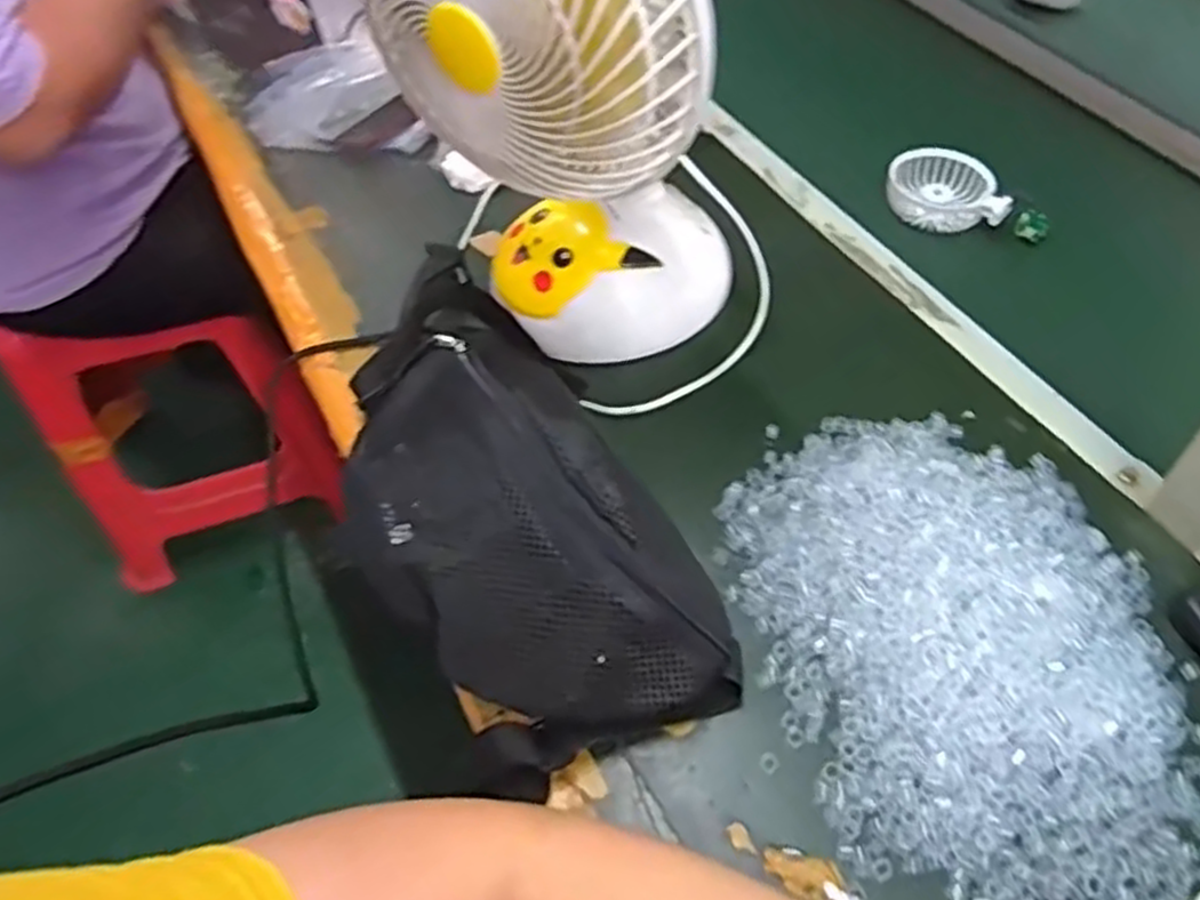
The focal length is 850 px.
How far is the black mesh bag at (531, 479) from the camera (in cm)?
48.9
